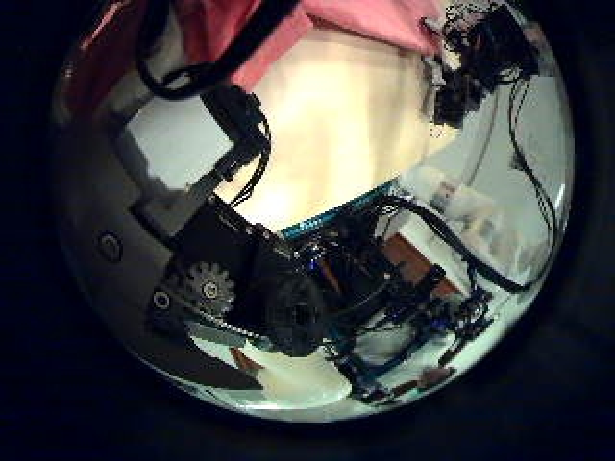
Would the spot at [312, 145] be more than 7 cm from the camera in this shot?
Yes
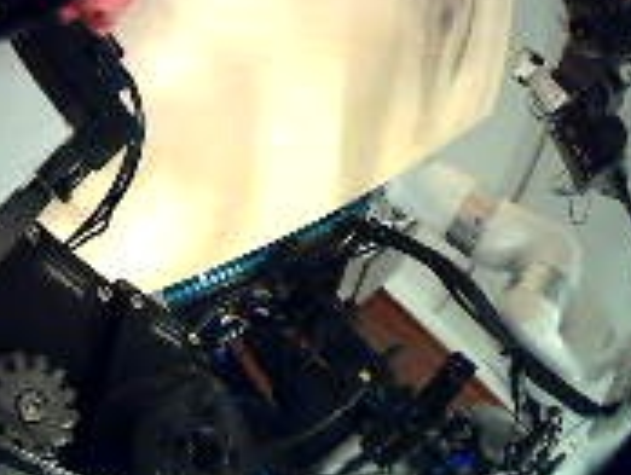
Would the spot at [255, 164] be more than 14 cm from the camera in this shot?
Yes
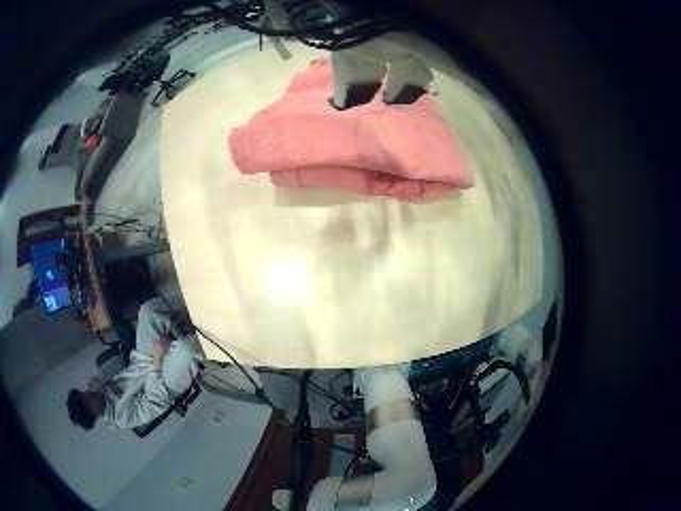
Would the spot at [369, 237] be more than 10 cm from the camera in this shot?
Yes
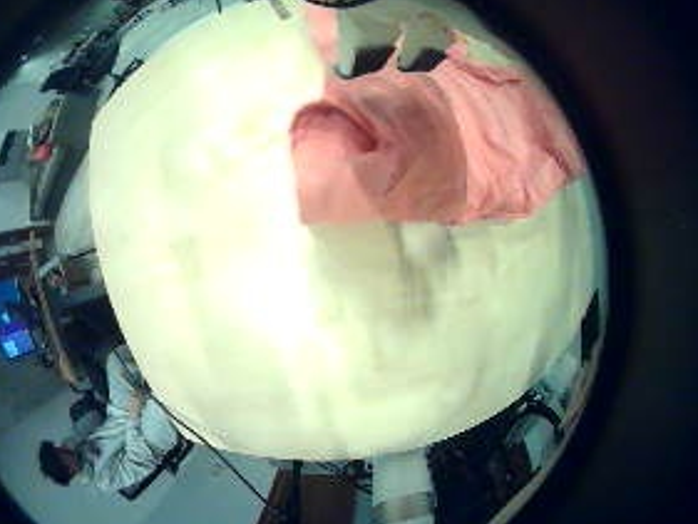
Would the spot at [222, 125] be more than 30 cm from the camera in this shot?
No
